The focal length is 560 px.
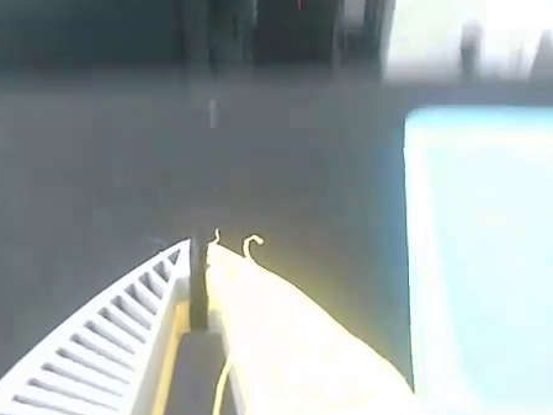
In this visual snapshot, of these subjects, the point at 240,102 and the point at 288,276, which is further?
the point at 240,102

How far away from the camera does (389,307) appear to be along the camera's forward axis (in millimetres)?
300

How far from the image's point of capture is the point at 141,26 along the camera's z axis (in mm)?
727

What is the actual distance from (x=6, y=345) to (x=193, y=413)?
0.105m

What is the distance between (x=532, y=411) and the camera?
0.252 m

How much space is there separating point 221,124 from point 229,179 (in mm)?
78

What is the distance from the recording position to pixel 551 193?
14.86 inches

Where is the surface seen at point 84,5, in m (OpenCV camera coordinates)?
(-0.244, -0.257, 0.695)

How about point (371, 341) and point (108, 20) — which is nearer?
point (371, 341)

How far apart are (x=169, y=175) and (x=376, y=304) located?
0.177m

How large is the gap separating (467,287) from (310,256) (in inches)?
3.41

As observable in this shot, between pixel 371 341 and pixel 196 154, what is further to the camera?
pixel 196 154

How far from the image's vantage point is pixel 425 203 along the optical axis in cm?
36.9

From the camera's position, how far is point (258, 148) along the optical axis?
1.394ft

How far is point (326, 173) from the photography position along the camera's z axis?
1.308 ft

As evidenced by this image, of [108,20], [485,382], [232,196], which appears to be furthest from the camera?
[108,20]

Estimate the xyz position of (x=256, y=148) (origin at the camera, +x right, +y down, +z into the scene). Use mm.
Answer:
(-15, -45, 425)

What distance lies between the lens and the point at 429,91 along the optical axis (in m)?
0.495

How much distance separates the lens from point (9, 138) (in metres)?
0.438

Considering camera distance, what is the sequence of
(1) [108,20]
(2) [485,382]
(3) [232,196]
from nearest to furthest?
(2) [485,382]
(3) [232,196]
(1) [108,20]

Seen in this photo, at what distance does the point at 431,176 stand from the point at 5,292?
280mm

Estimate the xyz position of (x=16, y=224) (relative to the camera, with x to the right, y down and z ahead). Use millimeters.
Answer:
(-166, 11, 355)

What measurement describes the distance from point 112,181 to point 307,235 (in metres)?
0.147
